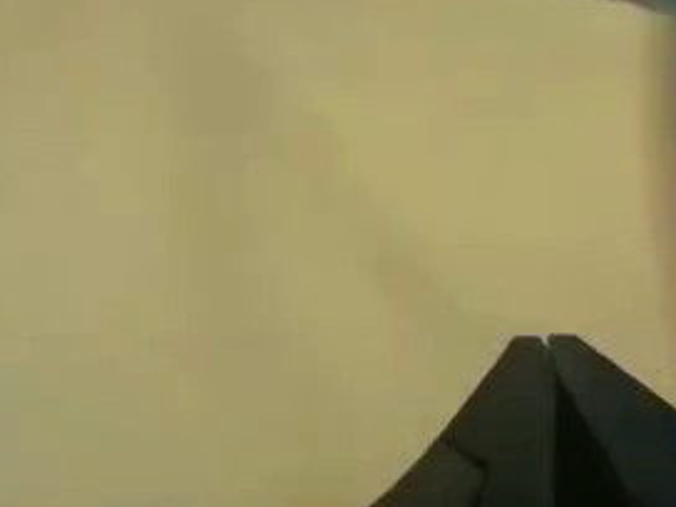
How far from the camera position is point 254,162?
0.183 meters

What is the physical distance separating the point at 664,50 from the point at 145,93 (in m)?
0.139

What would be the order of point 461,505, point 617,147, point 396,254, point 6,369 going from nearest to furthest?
point 461,505 < point 6,369 < point 396,254 < point 617,147

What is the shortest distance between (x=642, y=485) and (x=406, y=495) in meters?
0.019

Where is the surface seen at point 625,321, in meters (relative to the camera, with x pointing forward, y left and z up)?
(0.183, -0.067, -0.016)

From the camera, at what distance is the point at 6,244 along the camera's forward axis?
16.8 centimetres

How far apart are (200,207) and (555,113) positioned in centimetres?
9.2

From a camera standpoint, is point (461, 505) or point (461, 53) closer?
point (461, 505)

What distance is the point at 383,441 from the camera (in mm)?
164

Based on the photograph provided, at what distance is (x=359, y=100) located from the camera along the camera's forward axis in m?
0.194

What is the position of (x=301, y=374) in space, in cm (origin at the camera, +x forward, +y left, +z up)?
(16.7, 0.6, -2.4)

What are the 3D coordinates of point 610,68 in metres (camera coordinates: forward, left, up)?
(0.211, -0.074, 0.050)

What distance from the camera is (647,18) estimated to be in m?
0.220

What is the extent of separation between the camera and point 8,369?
15.9cm

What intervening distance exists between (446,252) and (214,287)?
51 millimetres

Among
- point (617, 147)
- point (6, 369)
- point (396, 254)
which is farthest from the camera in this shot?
point (617, 147)

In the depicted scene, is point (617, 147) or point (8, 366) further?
point (617, 147)

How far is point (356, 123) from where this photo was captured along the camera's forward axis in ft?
0.627

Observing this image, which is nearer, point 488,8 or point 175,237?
point 175,237

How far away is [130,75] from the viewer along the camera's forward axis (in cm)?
18.6

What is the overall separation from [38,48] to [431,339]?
0.346 ft

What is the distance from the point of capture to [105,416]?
0.158m
